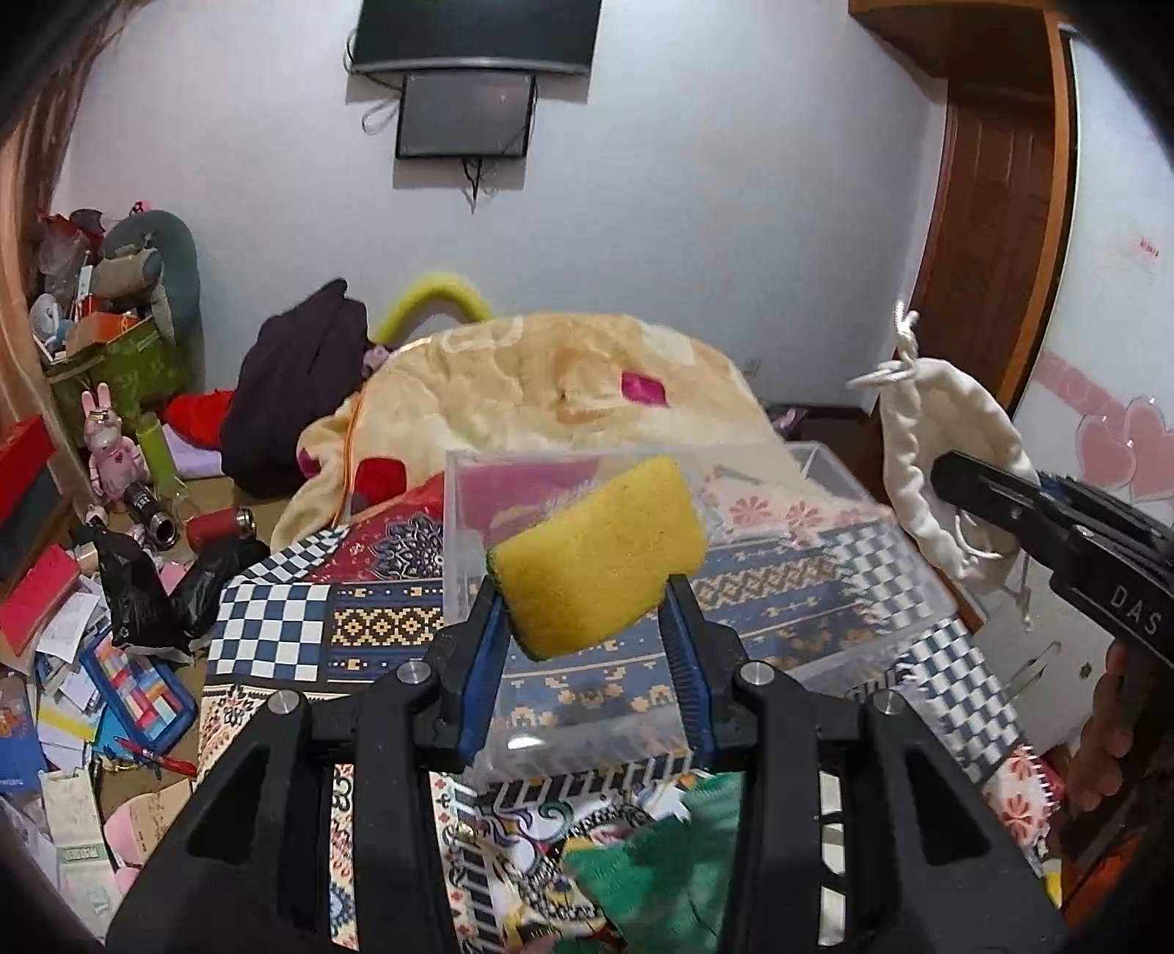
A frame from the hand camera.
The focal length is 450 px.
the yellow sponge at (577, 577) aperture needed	3.3 centimetres.
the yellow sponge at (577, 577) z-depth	10.3 centimetres.
